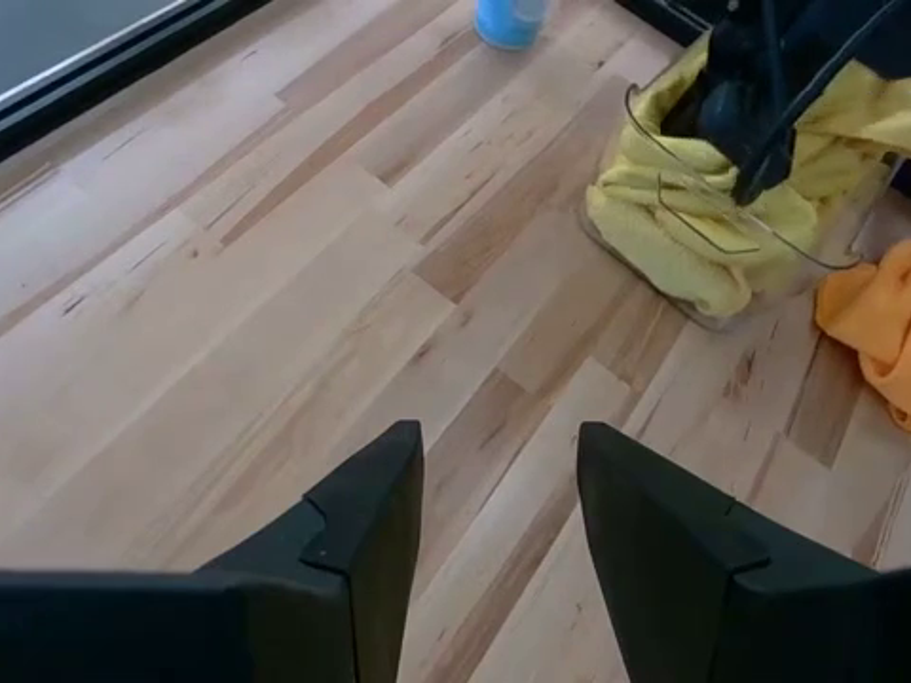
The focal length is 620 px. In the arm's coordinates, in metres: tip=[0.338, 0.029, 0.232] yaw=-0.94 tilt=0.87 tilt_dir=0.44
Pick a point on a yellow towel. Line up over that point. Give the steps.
Yellow towel: pixel (872, 116)
Going straight down, the gripper lands at: (374, 605)
Offset right in the image ≈ 0.275 m
Offset up in the image ≈ 0.266 m
Image right, in the arm's axes = (cos(yaw), sin(yaw)) = (cos(-0.94), sin(-0.94)) = (0.590, -0.808)
Image up, in the arm's axes = (-sin(yaw), cos(yaw)) = (0.808, 0.590)
Move = offset right * image right + offset up * image up = 0.275 * (0.590, -0.808) + 0.266 * (0.808, 0.590) = (0.377, -0.065) m
New position = tip + move = (0.338, 0.029) + (0.377, -0.065) = (0.715, -0.036) m
Length of the move = sqrt(0.377^2 + (-0.065)^2) = 0.383 m
Already lined up (within 0.02 m)? 0.383 >= 0.02, so no
